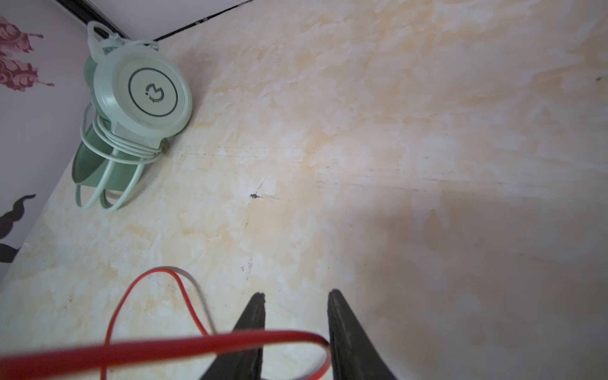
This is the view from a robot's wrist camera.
how far is it point <475, 309> to point <116, 214>
In m, please. Number only. Answer: 0.391
how far is it point <496, 13> to point <255, 142>
In m, please. Number only. Answer: 0.214
how far is it point <356, 178> to point <295, 210>
In m, please. Number only. Answer: 0.053
In this photo, does point <255, 142> lie less than 0.3 m from the point the shot was taken from? Answer: Yes.
Along the viewing direction, how far away is point <116, 214> in m? Number only. Answer: 0.299
